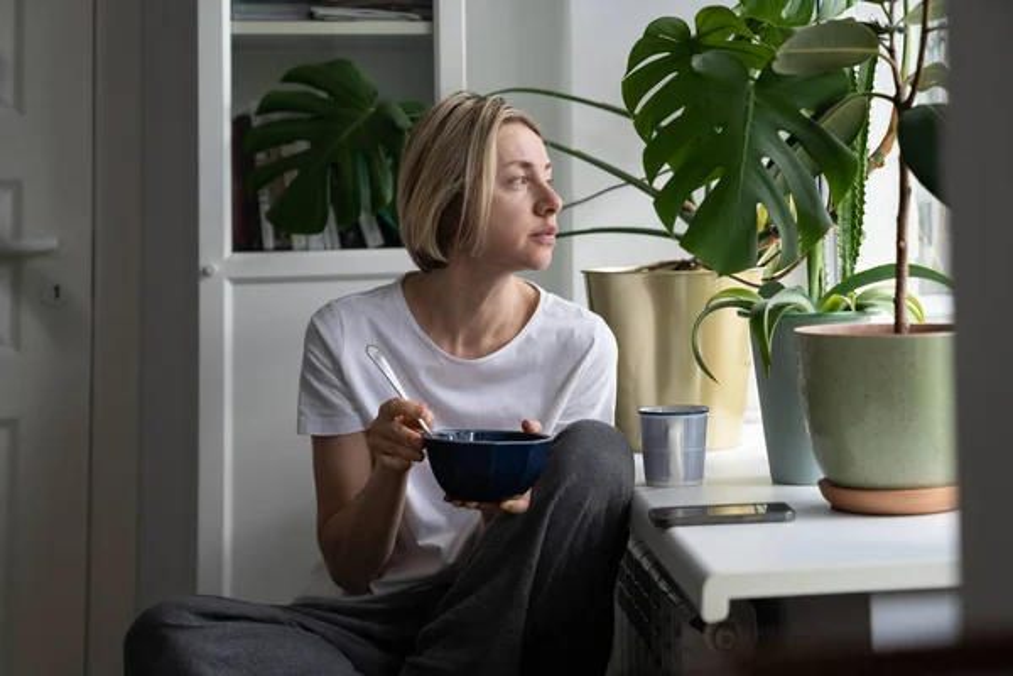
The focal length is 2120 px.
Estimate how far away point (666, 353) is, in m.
2.788
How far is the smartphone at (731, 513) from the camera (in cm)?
225.4
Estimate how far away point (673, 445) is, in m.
2.465
